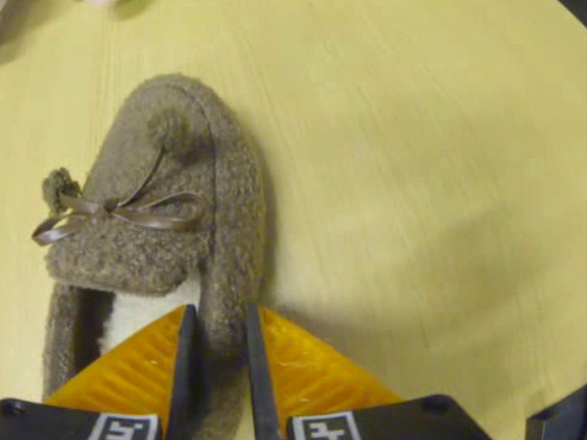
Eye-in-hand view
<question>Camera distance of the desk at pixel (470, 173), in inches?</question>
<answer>8.5 inches.</answer>
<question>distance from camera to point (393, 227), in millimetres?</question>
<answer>207 millimetres.</answer>
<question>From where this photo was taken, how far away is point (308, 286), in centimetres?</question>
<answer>19.8 centimetres.</answer>
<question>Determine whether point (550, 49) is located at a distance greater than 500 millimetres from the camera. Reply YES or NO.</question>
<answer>NO.</answer>
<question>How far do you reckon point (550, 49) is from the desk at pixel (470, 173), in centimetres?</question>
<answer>17.6 centimetres.</answer>
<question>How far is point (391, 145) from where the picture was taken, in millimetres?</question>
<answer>226 millimetres.</answer>
